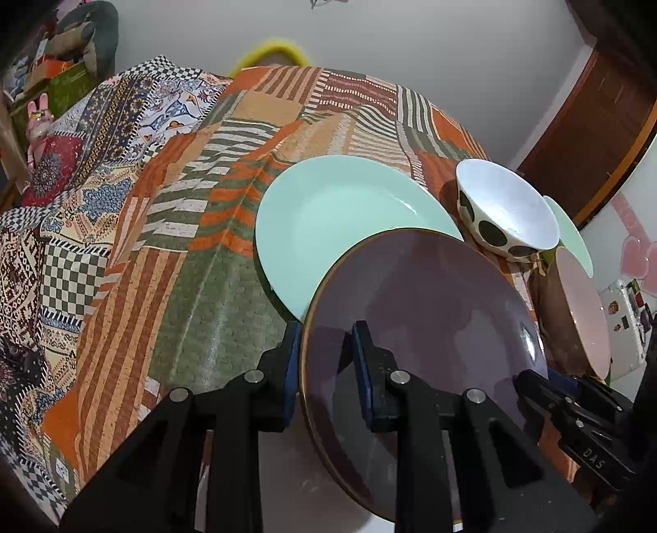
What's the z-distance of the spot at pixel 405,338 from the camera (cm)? 13.3 centimeters.
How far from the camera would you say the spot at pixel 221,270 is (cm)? 15.3 centimeters.
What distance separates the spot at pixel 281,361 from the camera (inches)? 3.5 inches.
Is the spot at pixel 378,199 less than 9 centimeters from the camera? No.
